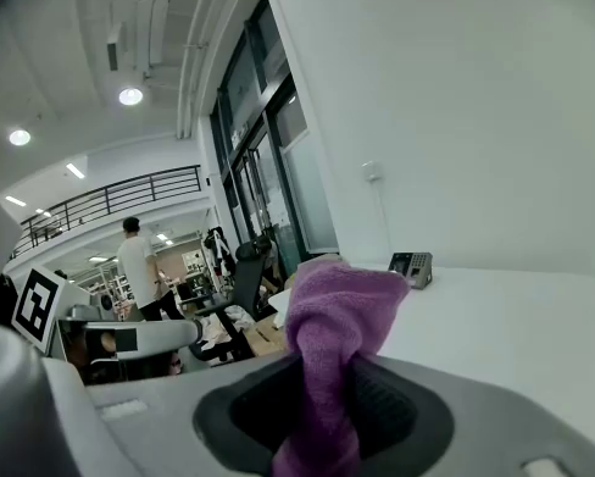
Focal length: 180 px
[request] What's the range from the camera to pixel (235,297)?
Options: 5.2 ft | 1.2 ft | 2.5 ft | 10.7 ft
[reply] 5.2 ft
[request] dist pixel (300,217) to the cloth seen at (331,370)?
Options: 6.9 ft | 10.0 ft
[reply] 6.9 ft
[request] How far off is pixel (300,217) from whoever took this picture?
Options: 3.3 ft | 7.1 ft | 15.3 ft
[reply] 7.1 ft
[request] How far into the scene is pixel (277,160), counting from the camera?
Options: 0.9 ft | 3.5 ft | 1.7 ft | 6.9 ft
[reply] 6.9 ft
